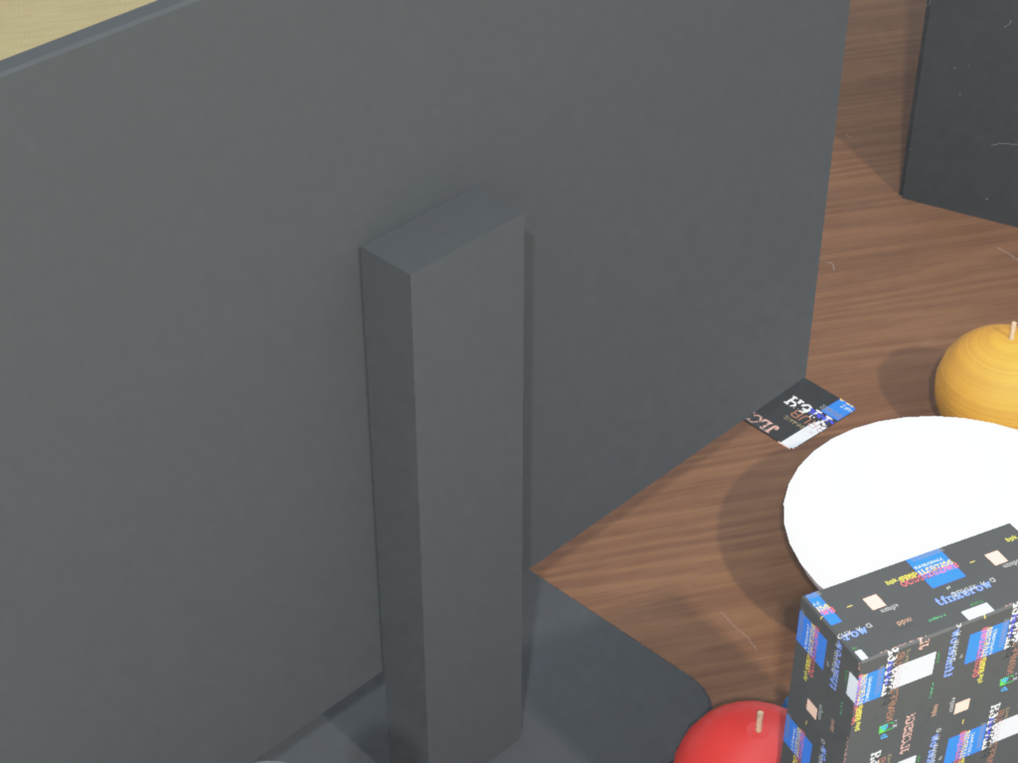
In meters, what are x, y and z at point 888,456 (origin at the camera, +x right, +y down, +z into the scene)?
(0.192, 0.038, 0.946)

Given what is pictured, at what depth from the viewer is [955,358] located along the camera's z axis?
0.976 m

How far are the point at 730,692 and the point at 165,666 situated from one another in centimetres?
29.7

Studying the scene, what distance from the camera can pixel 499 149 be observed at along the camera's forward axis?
0.678 metres

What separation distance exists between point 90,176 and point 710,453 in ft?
1.693

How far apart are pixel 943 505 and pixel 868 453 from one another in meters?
0.047

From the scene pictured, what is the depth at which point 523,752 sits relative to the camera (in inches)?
32.08

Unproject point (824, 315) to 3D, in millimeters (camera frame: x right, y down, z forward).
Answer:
(186, -39, 1100)

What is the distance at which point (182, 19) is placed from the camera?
1.788 feet

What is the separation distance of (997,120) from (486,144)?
0.570m

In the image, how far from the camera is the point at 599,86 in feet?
2.314

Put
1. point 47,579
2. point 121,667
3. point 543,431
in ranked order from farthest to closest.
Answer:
point 543,431 → point 121,667 → point 47,579

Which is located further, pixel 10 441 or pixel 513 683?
pixel 513 683

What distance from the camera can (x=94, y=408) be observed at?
586 millimetres

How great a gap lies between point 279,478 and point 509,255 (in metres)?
0.114

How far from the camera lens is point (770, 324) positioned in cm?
88.2

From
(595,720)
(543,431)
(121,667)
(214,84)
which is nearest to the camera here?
(214,84)

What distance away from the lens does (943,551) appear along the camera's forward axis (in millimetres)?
671

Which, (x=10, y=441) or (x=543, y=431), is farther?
(x=543, y=431)

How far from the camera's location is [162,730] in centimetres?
68.0

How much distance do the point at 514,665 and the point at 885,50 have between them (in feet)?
2.430

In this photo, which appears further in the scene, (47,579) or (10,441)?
(47,579)

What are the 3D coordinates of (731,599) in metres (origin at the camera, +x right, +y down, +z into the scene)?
(0.108, 0.106, 0.907)
